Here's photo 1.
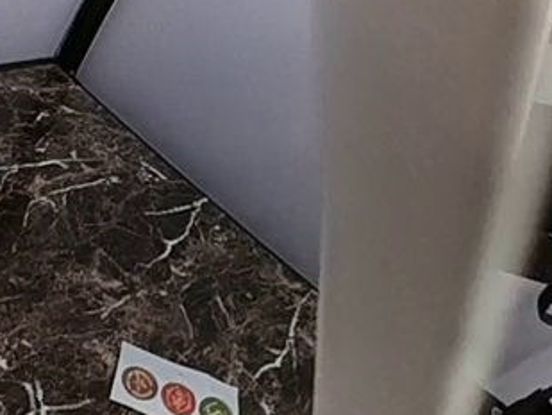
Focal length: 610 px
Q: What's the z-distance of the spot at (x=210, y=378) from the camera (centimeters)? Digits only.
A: 53.7
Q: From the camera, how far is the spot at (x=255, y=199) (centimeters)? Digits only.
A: 83.1
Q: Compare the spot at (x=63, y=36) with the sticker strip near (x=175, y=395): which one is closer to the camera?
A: sticker strip near (x=175, y=395)
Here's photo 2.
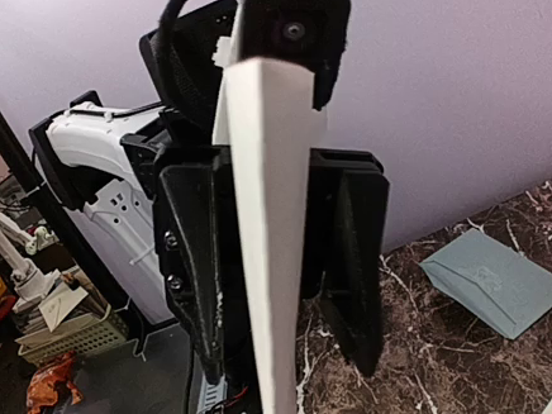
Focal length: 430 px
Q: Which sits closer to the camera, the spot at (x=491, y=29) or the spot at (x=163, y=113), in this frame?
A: spot at (x=163, y=113)
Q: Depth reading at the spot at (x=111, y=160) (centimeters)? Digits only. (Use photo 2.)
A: 36.3
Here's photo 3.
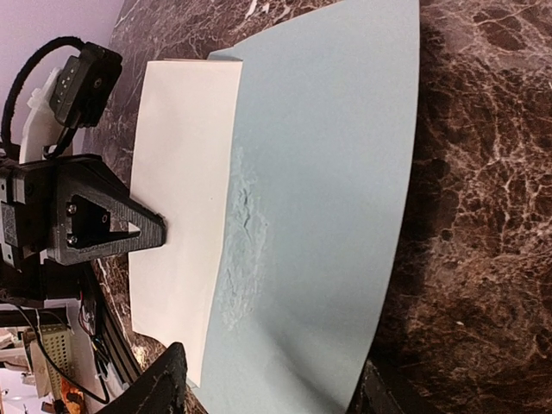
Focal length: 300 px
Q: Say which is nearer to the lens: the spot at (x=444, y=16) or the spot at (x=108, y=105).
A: spot at (x=444, y=16)
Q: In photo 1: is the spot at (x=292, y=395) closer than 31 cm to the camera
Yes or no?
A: no
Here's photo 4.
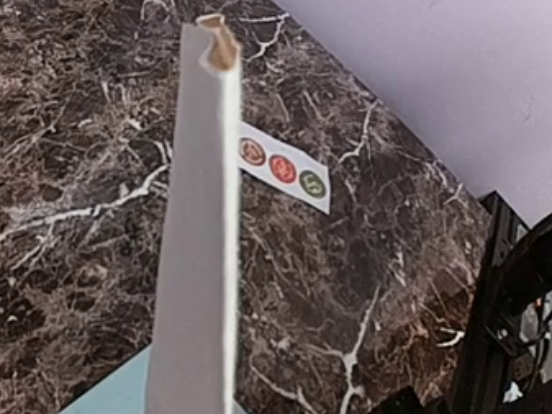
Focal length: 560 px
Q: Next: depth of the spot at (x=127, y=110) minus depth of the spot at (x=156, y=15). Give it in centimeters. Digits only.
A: -10.9
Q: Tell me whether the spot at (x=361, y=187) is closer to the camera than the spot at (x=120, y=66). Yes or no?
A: no
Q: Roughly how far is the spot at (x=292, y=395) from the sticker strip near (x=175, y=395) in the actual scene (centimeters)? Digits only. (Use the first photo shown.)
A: 13.1
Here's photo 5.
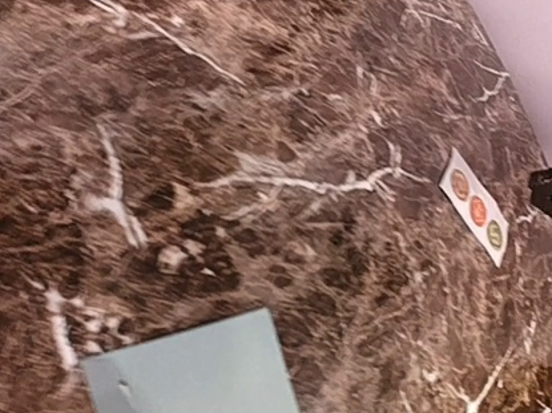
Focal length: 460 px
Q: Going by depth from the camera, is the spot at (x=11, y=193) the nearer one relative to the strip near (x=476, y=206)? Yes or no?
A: yes
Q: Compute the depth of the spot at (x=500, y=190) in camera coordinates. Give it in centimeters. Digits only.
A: 48.0
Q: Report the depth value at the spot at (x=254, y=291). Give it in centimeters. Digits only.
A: 26.0
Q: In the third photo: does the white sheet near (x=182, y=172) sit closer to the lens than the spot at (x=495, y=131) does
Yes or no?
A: no
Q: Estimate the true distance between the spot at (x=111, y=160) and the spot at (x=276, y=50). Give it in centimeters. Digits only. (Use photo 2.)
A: 26.4
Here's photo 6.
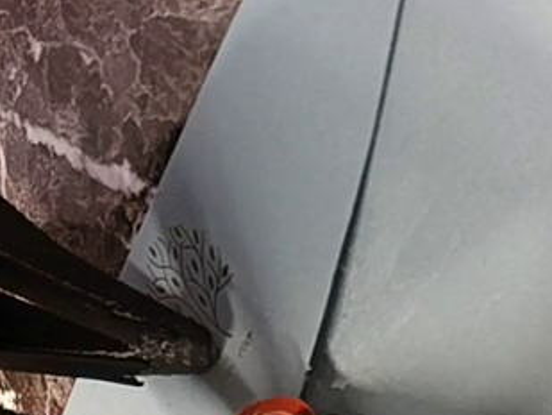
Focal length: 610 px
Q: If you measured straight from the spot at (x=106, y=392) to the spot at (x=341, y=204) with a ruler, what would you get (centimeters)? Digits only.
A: 9.4
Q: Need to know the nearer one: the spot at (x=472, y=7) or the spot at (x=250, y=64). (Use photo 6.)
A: spot at (x=472, y=7)
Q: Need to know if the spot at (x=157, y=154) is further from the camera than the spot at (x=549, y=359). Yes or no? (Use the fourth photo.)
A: no
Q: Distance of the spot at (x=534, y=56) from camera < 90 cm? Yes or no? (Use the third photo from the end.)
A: yes
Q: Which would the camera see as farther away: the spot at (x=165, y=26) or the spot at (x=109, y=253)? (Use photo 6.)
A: spot at (x=109, y=253)
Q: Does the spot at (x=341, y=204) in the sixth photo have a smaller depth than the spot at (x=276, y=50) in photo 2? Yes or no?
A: yes
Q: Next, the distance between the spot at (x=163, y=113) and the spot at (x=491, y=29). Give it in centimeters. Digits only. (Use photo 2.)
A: 56.9
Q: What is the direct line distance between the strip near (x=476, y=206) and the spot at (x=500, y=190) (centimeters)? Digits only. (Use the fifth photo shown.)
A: 7.4
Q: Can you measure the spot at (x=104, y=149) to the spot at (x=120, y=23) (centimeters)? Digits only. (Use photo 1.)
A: 23.0
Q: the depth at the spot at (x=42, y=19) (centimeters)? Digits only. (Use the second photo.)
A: 57.0
